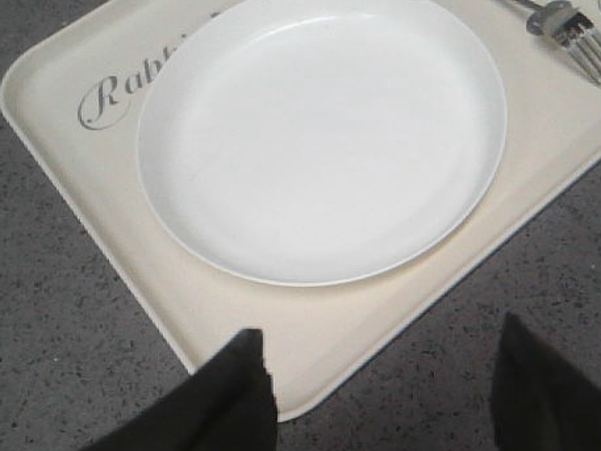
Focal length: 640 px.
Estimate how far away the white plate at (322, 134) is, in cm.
32.2
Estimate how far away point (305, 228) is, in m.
0.31
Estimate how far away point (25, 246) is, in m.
0.33
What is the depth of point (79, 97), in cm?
36.7
